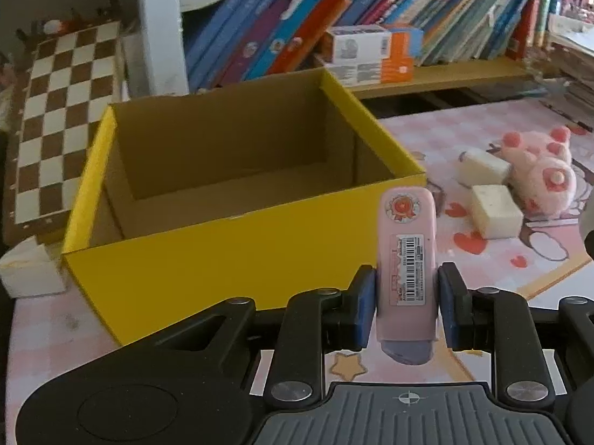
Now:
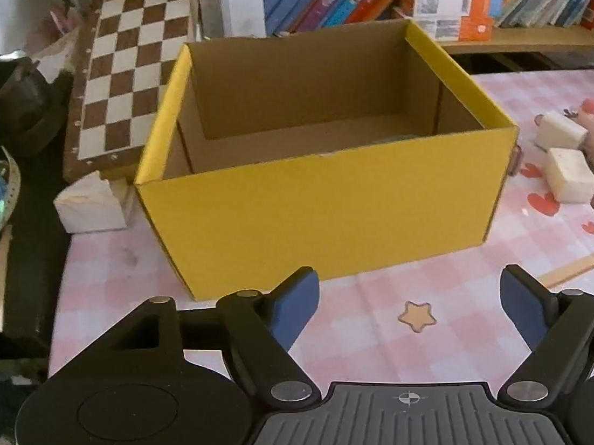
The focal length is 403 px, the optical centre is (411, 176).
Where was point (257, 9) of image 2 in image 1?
[179, 65]
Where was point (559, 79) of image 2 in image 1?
[483, 113]
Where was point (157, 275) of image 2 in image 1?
[98, 337]
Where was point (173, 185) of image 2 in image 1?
[100, 252]
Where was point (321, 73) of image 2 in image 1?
[241, 128]
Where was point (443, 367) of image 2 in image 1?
hidden
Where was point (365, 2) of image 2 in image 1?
[286, 51]
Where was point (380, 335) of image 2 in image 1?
hidden
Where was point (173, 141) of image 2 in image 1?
[99, 206]
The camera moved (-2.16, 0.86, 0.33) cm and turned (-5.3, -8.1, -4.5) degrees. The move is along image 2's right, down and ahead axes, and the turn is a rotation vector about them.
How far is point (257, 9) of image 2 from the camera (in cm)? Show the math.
In image 1: (179, 65)
Lens distortion: too large to triangulate
Depth by eye ≈ 41.2 cm
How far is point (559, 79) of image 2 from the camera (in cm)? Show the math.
In image 1: (483, 113)
Lens distortion: too large to triangulate
Depth by eye ≈ 60.8 cm
